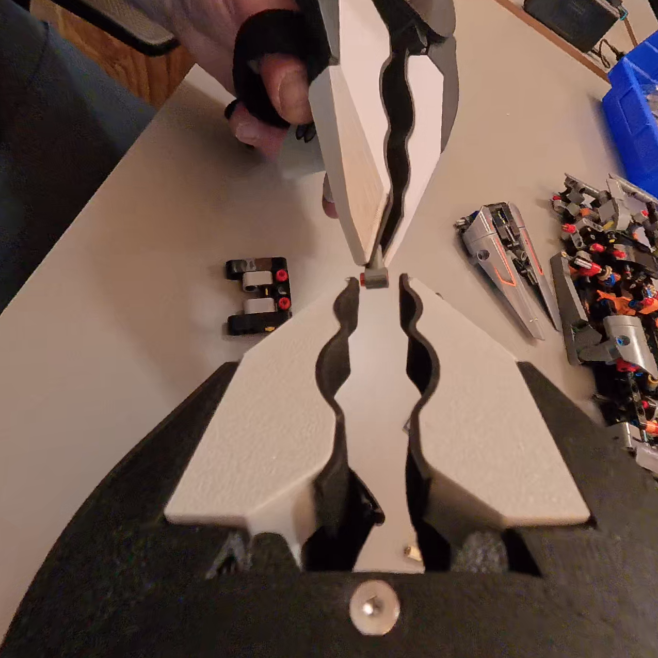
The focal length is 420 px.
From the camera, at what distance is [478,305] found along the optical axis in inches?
11.11

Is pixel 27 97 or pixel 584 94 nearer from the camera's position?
pixel 27 97

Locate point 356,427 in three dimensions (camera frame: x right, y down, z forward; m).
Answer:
(0.016, 0.050, 0.214)

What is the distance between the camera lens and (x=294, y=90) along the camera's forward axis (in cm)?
15.7

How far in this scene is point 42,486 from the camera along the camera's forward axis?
0.164m

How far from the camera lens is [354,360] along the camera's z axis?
230 millimetres

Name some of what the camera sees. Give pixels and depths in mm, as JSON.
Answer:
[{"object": "large partly built Lego model", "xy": [635, 361], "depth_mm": 248}, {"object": "grey wedge assembly", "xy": [508, 265], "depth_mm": 287}, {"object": "small black assembly", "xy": [259, 297], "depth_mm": 226}]

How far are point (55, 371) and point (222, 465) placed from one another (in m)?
0.139

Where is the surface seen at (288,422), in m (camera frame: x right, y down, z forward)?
(-0.007, 0.018, 0.081)

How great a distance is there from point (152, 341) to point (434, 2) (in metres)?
0.197

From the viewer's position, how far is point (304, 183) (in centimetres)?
27.2

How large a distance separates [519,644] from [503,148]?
0.431m

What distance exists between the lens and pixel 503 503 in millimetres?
63

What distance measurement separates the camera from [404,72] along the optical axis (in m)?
0.161

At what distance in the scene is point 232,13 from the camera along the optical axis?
0.189 m

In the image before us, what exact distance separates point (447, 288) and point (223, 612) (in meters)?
0.254

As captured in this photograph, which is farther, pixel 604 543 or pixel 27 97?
pixel 27 97

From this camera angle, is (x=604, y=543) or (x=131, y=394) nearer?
(x=604, y=543)
